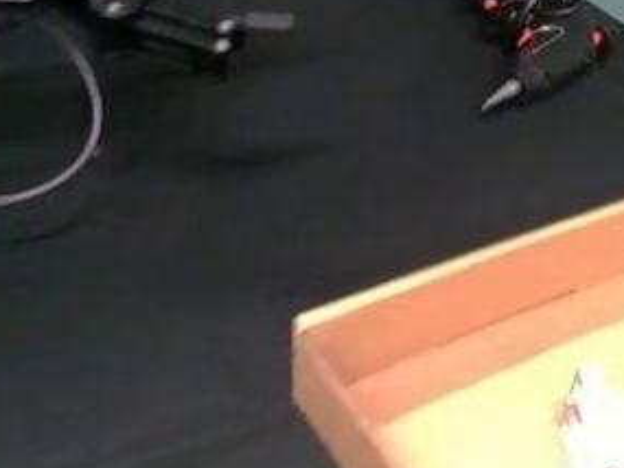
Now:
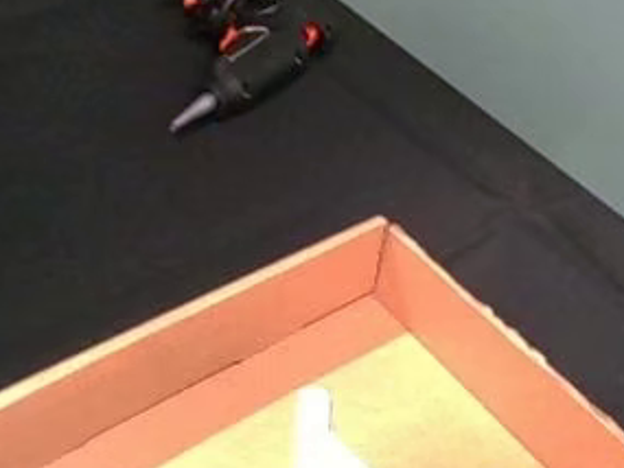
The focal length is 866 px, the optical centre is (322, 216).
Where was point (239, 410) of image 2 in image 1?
[579, 329]
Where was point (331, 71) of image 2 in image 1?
[612, 72]
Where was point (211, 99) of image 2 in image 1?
[517, 85]
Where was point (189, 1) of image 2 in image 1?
[490, 3]
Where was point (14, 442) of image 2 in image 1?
[410, 324]
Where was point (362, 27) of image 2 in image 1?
out of view
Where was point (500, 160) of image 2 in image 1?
out of view
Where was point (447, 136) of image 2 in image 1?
out of view
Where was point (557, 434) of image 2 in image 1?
out of view
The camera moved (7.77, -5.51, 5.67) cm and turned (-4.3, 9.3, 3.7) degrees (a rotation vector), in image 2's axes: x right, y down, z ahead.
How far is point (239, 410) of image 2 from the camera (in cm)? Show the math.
Same point in image 1: (579, 329)
Lens distortion: small
Without the rotation = (579, 329) rotated by (4.3, -9.3, -3.7) degrees = (435, 249)
Shift in x = 435 - 239 = 196 px
Pixels from centre = 435 - 322 = 113 px
Depth = (focal length · move right - pixels from centre · move ahead) / shift = (866 · 7.77 - 113 · 5.67) / 196 = (6728.82 - 640.71) / 196 = 6088.11 / 196 = 31.1 cm
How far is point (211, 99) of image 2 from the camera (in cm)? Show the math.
Same point in image 1: (517, 85)
Lens distortion: small
Without the rotation = (517, 85) rotated by (4.3, -9.3, -3.7) degrees = (364, 13)
Shift in x = 364 - 211 = 153 px
Pixels from centre = 364 - 322 = 42 px
Depth = (focal length · move right - pixels from centre · move ahead) / shift = (866 · 7.77 - 42 · 5.67) / 153 = (6728.82 - 238.14) / 153 = 6490.68 / 153 = 42.4 cm
